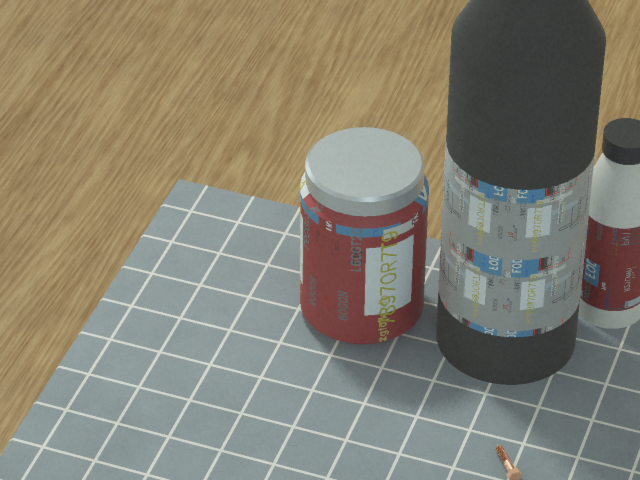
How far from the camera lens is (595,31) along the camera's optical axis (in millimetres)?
1354

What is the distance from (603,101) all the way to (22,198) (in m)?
0.686

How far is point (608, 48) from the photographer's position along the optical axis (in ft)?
9.488

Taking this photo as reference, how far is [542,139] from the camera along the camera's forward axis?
1.364 meters

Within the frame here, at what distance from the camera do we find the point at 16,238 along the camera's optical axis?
8.581ft

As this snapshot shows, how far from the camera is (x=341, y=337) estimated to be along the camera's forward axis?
150.5 centimetres

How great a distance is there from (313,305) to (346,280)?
4.0 centimetres

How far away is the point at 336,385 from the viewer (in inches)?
58.47

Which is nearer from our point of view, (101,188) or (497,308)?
(497,308)

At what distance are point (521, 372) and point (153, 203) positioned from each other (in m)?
1.228

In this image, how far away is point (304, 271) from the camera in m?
1.500

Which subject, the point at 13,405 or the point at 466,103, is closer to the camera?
the point at 466,103

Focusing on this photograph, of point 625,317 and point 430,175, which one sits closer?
point 625,317

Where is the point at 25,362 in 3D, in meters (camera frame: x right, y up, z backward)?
(-0.302, -0.125, -2.465)

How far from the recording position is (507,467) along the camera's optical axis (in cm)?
142.5

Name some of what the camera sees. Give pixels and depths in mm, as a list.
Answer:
- bolt (508,464): 1425 mm

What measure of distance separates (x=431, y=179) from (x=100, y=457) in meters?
1.302

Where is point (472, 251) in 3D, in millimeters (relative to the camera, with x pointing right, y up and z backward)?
(91, -7, -1429)
